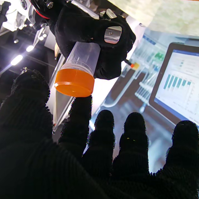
(1) What's the camera depth reading for the surface at (x=14, y=68)? Give it in metres.
Solution: 4.35
(2) Is the separation between the surface at (x=135, y=110) and the camera under 2 metres?
Solution: yes
(3) need distance the surface at (x=160, y=95) to the surface at (x=45, y=58)
Give it in metres.
Solution: 4.47
(4) What's farther from the viewpoint: the surface at (x=45, y=58) or the surface at (x=198, y=42)?
Solution: surface at (x=45, y=58)
(5) Not the pixel distance, the real one: how far is the surface at (x=23, y=45) from the surface at (x=14, y=68)? Give it in metres.
Solution: 0.75
